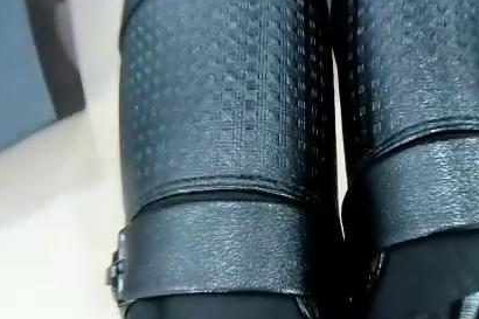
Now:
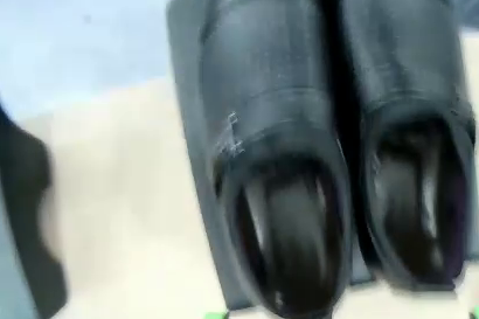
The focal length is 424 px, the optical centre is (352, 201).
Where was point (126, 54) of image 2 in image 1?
out of view
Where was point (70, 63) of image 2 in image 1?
out of view
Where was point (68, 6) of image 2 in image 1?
out of view
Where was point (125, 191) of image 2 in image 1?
out of view
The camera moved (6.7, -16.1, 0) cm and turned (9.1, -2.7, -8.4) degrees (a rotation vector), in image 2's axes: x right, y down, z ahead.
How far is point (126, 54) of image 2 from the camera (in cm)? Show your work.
Match in image 1: out of view, so can't triangulate
Estimated depth ≈ 109.2 cm
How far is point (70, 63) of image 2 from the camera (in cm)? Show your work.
Match in image 1: out of view, so can't triangulate
Estimated depth ≈ 105.8 cm
